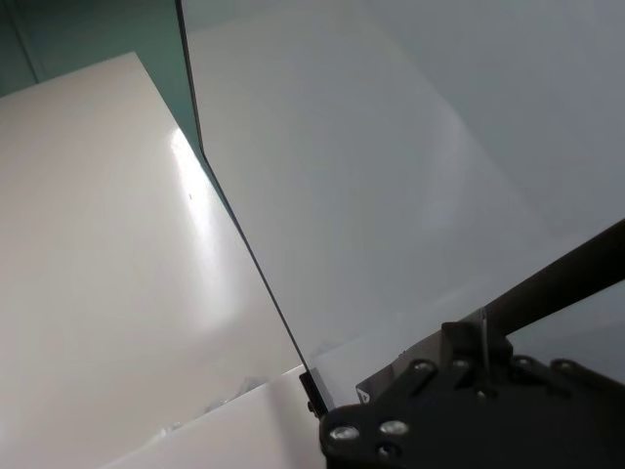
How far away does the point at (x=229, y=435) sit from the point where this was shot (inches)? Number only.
40.0
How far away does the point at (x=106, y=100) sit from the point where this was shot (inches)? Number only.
64.5
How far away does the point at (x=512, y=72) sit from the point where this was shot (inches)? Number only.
7.7
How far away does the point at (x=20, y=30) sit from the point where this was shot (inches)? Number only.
70.0
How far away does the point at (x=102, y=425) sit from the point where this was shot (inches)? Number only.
43.7
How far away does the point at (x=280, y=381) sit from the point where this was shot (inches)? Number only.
42.0
